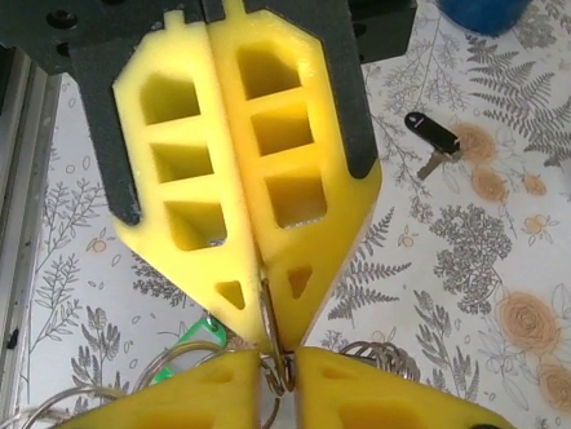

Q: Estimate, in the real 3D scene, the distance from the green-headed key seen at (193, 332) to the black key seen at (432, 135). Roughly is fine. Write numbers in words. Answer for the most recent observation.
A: twenty-four centimetres
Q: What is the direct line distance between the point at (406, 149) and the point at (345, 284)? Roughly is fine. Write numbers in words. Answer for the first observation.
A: thirteen centimetres
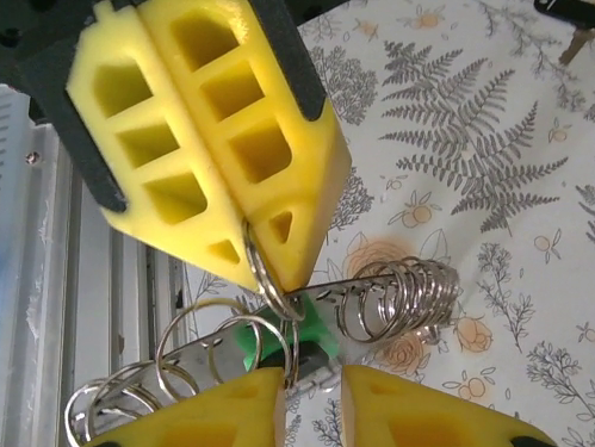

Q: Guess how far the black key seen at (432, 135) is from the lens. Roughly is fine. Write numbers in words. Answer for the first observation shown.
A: forty centimetres
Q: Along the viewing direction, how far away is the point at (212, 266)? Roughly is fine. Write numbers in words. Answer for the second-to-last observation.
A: nine centimetres
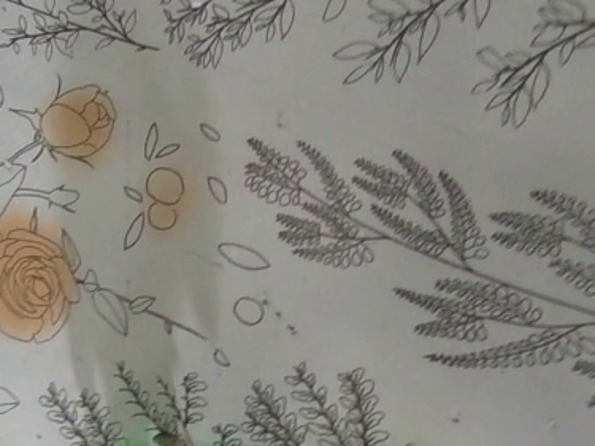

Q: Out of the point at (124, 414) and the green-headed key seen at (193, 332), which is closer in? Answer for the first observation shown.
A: the point at (124, 414)
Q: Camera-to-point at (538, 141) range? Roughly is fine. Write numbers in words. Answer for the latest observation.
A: twelve centimetres
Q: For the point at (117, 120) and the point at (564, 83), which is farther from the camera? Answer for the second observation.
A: the point at (564, 83)
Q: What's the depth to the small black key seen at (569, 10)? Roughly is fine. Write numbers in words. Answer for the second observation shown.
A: thirty-one centimetres
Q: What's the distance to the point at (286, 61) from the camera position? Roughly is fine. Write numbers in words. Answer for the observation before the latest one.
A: nine centimetres
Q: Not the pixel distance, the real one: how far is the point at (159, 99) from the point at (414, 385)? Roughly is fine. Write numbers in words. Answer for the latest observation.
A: eight centimetres
